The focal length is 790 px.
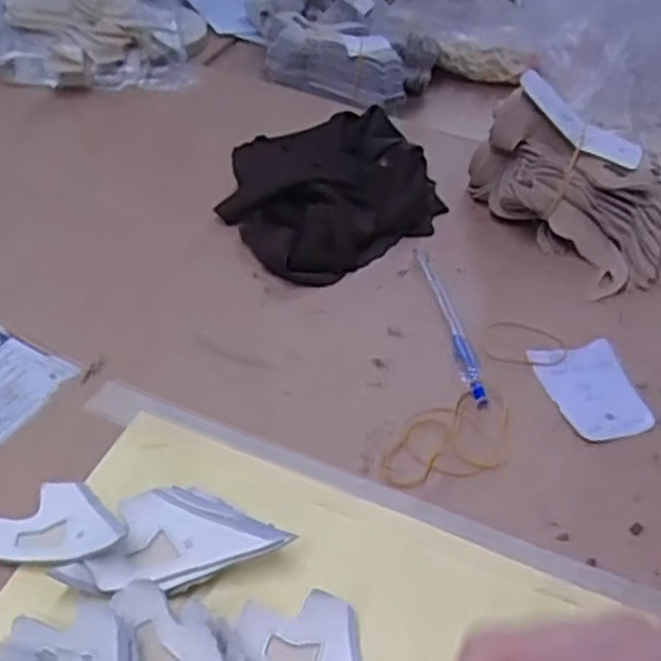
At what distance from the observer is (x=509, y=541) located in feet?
1.328

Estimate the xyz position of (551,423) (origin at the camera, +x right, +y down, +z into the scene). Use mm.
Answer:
(128, 54, 462)

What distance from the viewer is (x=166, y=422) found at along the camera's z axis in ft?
1.429

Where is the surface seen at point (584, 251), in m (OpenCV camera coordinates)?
(0.183, -0.057, 0.568)

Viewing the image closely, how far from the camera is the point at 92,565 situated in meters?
0.361

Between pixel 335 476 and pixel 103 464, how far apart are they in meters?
0.121

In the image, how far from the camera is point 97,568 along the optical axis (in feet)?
1.184

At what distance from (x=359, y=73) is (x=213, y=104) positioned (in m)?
0.141

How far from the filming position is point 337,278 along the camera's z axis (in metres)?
0.532

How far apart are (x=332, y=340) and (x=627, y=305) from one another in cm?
20.8

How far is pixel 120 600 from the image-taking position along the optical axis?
1.097ft

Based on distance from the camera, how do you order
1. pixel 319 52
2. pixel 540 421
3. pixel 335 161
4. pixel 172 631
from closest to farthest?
1. pixel 172 631
2. pixel 540 421
3. pixel 335 161
4. pixel 319 52

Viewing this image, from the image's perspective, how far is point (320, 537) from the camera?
1.312 feet

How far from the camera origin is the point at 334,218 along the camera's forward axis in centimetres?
54.5

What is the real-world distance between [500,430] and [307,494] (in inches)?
4.69

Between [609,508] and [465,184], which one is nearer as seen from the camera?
[609,508]

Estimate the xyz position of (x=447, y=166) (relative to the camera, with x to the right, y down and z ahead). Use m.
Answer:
(0.095, -0.132, 0.633)

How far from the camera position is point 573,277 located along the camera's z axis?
55.7cm

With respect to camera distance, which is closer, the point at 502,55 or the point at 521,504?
the point at 521,504

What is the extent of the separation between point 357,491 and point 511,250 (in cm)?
24.2

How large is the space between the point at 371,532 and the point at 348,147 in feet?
1.033

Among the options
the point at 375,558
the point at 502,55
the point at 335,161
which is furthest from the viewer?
the point at 502,55

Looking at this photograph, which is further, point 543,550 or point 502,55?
point 502,55
